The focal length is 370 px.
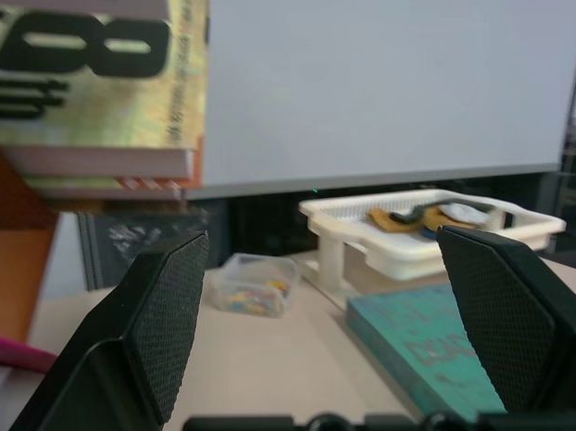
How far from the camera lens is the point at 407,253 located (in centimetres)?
42.2

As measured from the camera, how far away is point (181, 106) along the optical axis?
18.3 centimetres

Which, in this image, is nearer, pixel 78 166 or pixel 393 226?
pixel 78 166

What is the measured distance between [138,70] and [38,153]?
0.062 metres

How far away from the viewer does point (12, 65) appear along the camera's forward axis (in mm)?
166

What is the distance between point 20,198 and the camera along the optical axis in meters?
0.190

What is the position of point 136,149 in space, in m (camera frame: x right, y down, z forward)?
(-0.071, -0.031, 0.170)

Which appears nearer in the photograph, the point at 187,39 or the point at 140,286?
the point at 140,286

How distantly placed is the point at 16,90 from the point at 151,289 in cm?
15.1

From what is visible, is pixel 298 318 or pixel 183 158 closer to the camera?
pixel 183 158

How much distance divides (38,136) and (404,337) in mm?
346

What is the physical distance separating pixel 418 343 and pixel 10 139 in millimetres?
356

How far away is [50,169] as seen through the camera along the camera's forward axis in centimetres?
17.3

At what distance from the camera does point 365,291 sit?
0.518 metres

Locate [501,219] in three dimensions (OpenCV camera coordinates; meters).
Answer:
(0.374, 0.007, 0.632)

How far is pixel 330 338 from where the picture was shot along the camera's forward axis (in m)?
0.416

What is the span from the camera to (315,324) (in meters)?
0.445

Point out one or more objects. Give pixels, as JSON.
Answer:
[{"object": "white basket", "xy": [416, 238]}]
